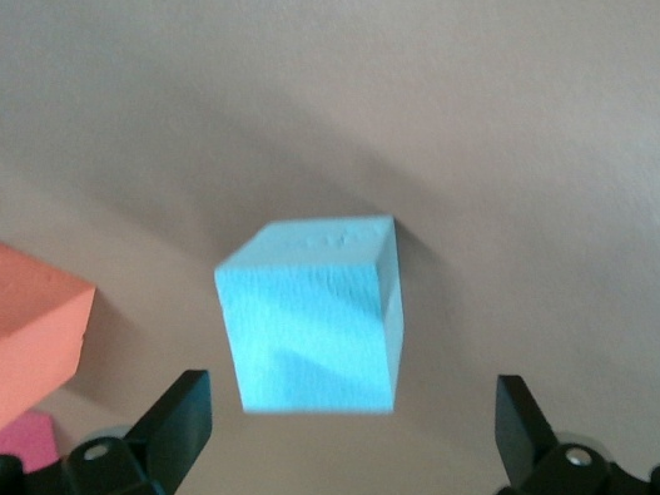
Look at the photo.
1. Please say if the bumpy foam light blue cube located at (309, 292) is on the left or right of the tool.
left
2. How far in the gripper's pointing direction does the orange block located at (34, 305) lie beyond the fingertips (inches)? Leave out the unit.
2.4
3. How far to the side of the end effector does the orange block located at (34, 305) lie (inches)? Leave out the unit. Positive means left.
6.0
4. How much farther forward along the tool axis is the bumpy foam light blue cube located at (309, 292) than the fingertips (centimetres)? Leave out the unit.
0.7
